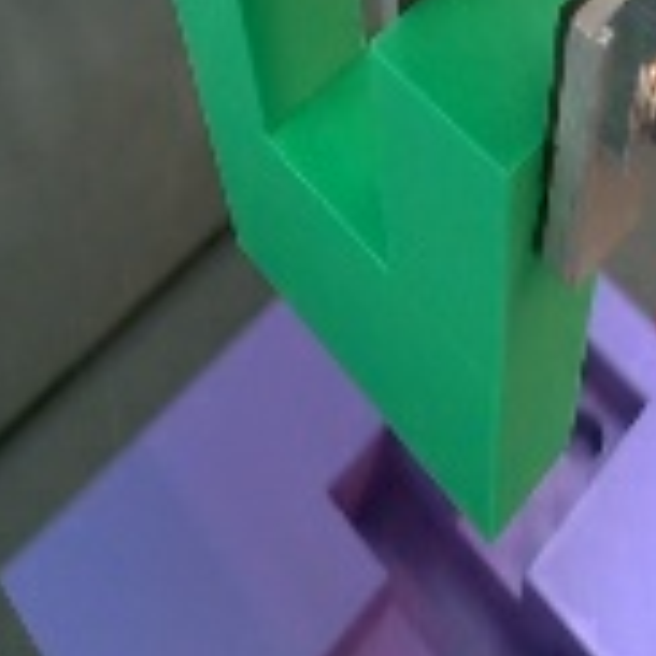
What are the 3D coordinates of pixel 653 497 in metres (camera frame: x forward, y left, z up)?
(0.298, -0.120, -0.047)

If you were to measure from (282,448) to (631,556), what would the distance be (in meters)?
0.132

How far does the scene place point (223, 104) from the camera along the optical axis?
8.20 inches

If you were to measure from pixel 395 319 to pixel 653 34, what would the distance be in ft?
0.286

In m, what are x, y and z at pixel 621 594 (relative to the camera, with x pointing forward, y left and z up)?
(0.284, -0.103, -0.070)

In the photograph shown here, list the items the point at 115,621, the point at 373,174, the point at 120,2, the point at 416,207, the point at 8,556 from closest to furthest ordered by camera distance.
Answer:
the point at 416,207 → the point at 373,174 → the point at 115,621 → the point at 8,556 → the point at 120,2

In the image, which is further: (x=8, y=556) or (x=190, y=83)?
(x=190, y=83)

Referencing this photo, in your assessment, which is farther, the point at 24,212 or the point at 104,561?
the point at 24,212

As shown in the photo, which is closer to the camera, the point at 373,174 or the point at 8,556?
the point at 373,174

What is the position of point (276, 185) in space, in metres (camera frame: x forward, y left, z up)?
(0.204, 0.011, 0.025)

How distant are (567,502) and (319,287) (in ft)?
0.519

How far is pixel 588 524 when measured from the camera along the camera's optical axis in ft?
0.975

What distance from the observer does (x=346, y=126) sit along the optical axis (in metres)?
0.197

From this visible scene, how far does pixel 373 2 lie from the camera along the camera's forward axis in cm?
45.8

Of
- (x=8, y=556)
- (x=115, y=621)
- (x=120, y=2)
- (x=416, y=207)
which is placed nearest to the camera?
(x=416, y=207)

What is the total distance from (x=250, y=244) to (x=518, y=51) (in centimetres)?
11.8

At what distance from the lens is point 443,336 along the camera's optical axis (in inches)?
6.58

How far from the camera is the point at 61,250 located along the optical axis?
40.2 cm

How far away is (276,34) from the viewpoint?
0.609 feet

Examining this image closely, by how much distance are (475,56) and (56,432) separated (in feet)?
1.019

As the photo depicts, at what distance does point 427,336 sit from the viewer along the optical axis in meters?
0.173

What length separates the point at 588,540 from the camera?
0.294 m
